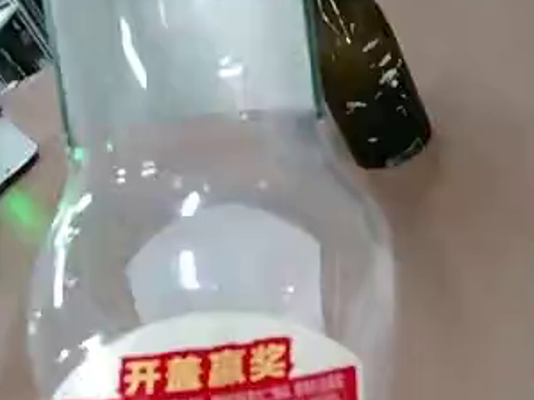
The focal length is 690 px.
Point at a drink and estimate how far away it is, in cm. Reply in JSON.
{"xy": [211, 297], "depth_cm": 9.4}
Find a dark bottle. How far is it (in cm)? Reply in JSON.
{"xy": [365, 79], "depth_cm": 62.9}
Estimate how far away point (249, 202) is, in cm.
10.1
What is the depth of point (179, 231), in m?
0.098
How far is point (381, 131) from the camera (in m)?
0.658
